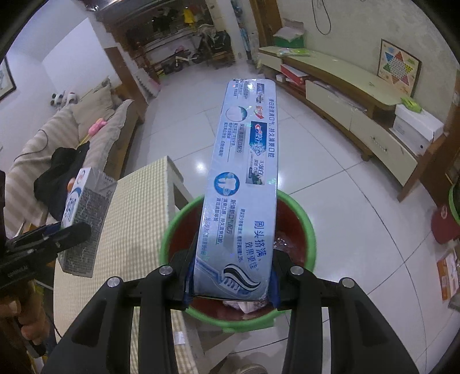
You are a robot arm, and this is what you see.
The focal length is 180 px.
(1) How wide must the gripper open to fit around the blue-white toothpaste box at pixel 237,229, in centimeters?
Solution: I'd say 3.6 centimeters.
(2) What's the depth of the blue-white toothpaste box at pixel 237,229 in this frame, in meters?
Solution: Estimated at 0.084 meters.
